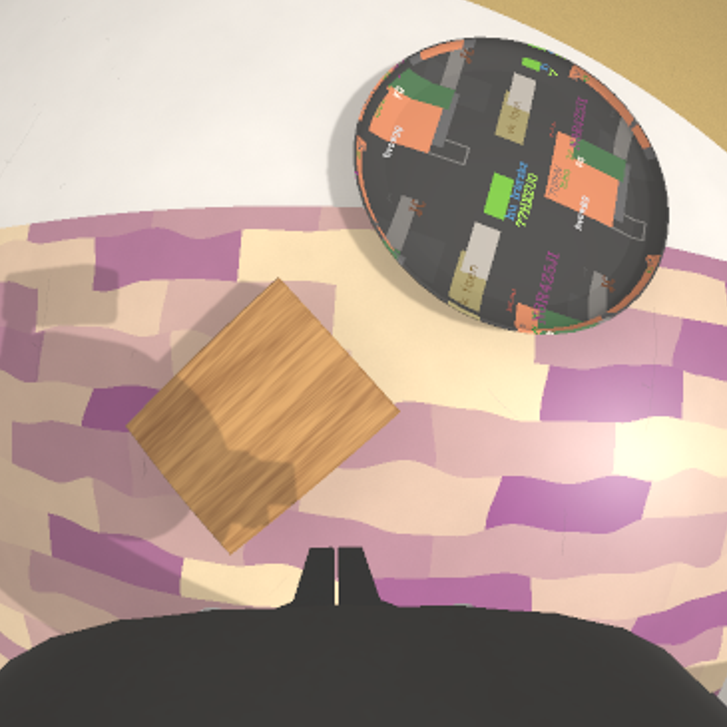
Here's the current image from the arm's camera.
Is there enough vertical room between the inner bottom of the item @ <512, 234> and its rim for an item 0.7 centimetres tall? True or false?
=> true
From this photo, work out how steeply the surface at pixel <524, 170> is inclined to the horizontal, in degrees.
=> 0 deg
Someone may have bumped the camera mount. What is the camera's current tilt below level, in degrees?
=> 87 deg
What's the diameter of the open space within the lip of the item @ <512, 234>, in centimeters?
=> 14.1 centimetres
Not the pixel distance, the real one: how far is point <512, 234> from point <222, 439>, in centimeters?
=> 13.9 centimetres
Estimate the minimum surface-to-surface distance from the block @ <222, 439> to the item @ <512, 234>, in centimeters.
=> 3.6 centimetres
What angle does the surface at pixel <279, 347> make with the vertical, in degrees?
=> 90 deg
